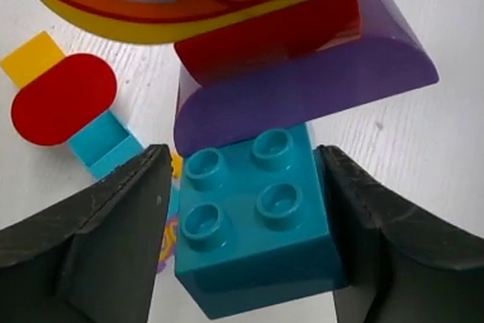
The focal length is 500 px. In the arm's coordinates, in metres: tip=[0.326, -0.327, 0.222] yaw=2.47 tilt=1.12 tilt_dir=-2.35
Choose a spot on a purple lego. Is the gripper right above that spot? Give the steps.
Purple lego: at (380, 65)
Spot straight below the gripper: (240, 154)
Error right in the image ~ 0.021 m
Error up in the image ~ 0.014 m
Image right, in the arm's axes = (cos(yaw), sin(yaw)) = (cos(2.47), sin(2.47)) = (-0.783, 0.622)
Image up, in the arm's axes = (-sin(yaw), cos(yaw)) = (-0.622, -0.783)
Move = error right * image right + error up * image up = 0.021 * (-0.783, 0.622) + 0.014 * (-0.622, -0.783) = (-0.025, 0.002) m
New position = tip + move = (0.326, -0.327) + (-0.025, 0.002) = (0.301, -0.325) m
Distance to move = sqrt((-0.025)**2 + 0.002**2) = 0.025 m
Lined up (within 0.02 m)? 0.025 >= 0.02, so no
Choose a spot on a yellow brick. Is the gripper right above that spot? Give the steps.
Yellow brick: at (41, 55)
Spot straight below the gripper: (240, 154)
Error right in the image ~ -0.092 m
Error up in the image ~ 0.070 m
Image right, in the arm's axes = (cos(yaw), sin(yaw)) = (cos(2.47), sin(2.47)) = (-0.783, 0.622)
Image up, in the arm's axes = (-sin(yaw), cos(yaw)) = (-0.622, -0.783)
Move = error right * image right + error up * image up = -0.092 * (-0.783, 0.622) + 0.070 * (-0.622, -0.783) = (0.028, -0.112) m
New position = tip + move = (0.326, -0.327) + (0.028, -0.112) = (0.354, -0.439) m
Distance to move = sqrt(0.028**2 + (-0.112)**2) = 0.115 m
Lined up (within 0.02 m)? 0.115 >= 0.02, so no
